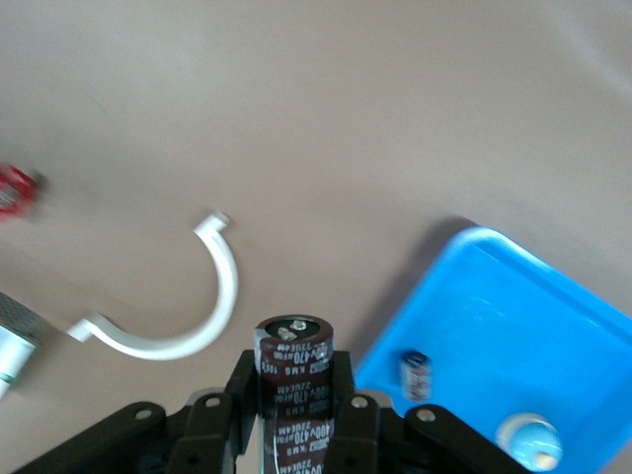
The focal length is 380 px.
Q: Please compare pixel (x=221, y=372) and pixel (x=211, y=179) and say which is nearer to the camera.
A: Pixel (x=211, y=179), by the look of it.
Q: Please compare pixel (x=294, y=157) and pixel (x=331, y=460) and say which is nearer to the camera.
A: Pixel (x=331, y=460), by the look of it.
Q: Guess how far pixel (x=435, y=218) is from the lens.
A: Pixel (x=435, y=218) sits about 39.5 cm away.
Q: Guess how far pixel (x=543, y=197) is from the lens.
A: Depth: 39.4 cm.
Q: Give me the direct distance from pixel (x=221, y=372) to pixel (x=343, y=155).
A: Close to 27.3 cm.
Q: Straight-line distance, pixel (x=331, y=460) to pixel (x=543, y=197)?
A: Somewhere around 39.7 cm.
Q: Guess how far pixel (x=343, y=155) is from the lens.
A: I'd say 37.4 cm.
